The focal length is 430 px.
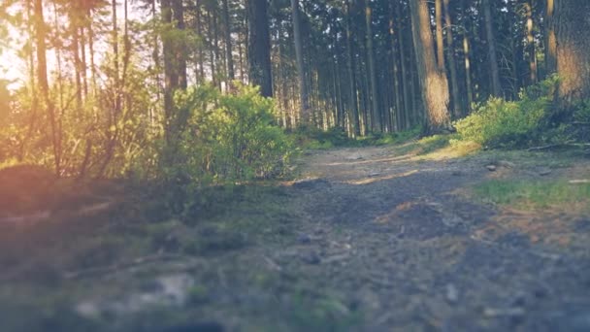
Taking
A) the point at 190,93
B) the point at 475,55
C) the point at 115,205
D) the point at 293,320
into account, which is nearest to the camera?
the point at 293,320

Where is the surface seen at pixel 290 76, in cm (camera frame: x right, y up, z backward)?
(-37, 764, -3638)

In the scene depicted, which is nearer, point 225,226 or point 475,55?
point 225,226

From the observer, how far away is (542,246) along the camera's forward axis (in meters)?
3.11

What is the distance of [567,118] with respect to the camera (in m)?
8.33

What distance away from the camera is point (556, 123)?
8.49 metres

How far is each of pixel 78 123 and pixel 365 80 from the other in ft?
112

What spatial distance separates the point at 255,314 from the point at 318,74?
3768 cm

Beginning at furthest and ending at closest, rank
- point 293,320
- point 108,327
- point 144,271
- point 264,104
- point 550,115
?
point 550,115 → point 264,104 → point 144,271 → point 293,320 → point 108,327

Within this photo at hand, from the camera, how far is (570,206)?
402 cm

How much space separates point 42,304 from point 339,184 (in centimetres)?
516

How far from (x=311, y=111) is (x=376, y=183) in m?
14.7

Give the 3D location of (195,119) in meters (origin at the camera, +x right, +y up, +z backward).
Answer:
(-1.16, 0.54, -4.99)

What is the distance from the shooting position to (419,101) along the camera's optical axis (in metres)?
35.4

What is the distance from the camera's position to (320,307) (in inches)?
86.1

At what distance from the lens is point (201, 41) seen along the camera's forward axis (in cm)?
516

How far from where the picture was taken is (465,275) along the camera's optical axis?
273 centimetres

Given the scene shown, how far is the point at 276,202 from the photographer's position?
5133 millimetres

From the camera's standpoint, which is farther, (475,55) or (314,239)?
(475,55)

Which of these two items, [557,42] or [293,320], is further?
[557,42]

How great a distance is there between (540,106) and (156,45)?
7.74 meters

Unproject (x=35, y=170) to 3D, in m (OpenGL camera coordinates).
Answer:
(-2.30, -0.04, -3.79)

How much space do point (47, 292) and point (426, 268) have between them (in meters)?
2.25
